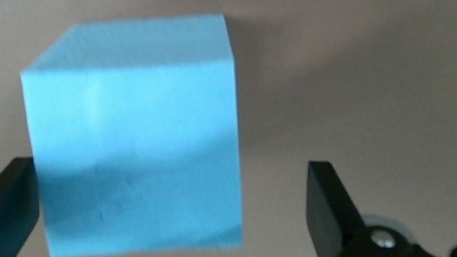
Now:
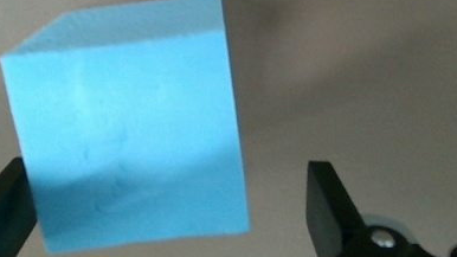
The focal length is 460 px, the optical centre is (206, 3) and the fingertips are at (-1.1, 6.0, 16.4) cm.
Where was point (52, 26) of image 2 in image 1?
[65, 41]
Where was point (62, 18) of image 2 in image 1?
[73, 32]
